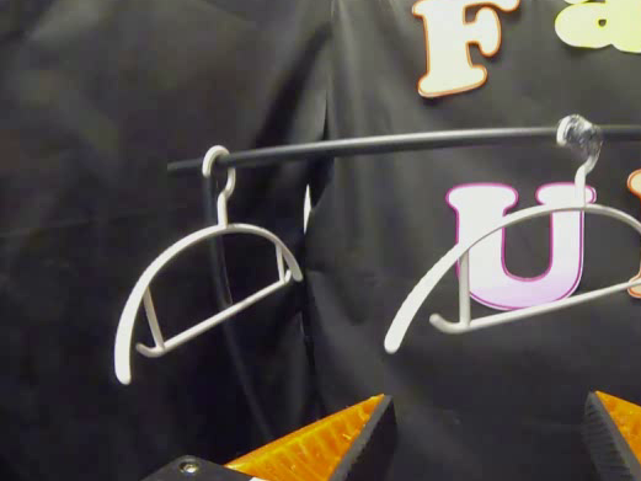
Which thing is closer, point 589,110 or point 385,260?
point 589,110

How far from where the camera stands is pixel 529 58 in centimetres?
67.3

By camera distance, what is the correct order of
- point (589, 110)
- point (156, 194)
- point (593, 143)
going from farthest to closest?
point (589, 110)
point (156, 194)
point (593, 143)

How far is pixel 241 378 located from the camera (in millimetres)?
440

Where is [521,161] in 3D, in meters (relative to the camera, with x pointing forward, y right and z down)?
(0.730, 0.413, -0.192)

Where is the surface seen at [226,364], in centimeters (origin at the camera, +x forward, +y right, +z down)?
(68.5, -19.1, 24.8)

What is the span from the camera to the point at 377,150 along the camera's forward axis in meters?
0.347

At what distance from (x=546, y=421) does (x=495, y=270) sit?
1.408 ft

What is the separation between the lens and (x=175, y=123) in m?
0.553

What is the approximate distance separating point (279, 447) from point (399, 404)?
87.0 centimetres

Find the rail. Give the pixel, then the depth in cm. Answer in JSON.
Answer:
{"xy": [443, 140], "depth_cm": 32.1}

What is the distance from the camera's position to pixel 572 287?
66.4 cm

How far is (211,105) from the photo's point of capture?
0.620m

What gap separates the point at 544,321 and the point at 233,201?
2.240 feet

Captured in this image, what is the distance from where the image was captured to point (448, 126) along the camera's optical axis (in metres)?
0.815

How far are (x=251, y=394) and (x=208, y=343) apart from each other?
22.4 centimetres

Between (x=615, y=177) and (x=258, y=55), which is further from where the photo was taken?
(x=258, y=55)

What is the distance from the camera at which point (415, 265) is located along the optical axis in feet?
2.819
